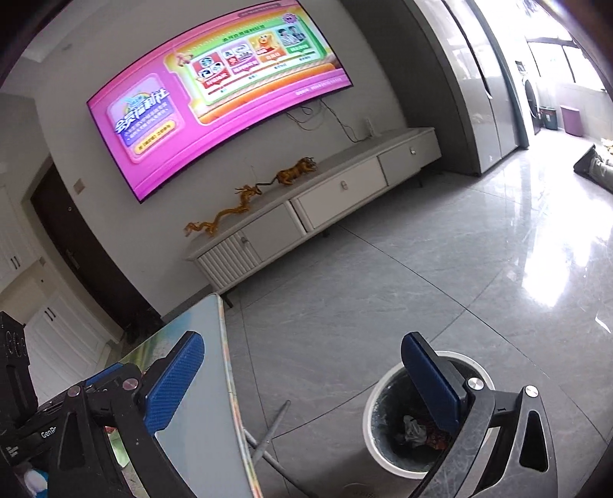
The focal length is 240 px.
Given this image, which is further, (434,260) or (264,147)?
(264,147)

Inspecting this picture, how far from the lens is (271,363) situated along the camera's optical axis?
895mm

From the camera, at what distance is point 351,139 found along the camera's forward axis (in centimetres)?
144.4

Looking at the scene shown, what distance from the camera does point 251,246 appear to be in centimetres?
124.5

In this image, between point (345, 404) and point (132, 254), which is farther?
point (132, 254)

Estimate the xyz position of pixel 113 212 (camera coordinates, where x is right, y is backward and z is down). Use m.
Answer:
(-1.222, -1.129, -0.349)

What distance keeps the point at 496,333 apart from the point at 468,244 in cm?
47.8

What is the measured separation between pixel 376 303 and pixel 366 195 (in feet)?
2.378

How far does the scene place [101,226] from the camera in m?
1.135

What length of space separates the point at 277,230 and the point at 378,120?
1.137m

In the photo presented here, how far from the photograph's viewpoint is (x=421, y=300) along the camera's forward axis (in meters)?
0.807

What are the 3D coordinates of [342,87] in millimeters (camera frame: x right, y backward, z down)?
(257, -1182, -1152)

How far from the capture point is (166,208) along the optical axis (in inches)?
48.77

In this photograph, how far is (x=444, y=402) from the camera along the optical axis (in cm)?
6.8

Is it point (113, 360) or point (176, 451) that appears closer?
point (176, 451)

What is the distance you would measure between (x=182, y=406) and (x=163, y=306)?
1.471 meters

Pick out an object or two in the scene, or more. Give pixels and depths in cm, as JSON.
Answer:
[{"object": "table", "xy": [207, 383], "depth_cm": 33.5}, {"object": "bin", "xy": [373, 406], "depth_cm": 37.4}]

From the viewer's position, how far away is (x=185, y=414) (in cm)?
29.6
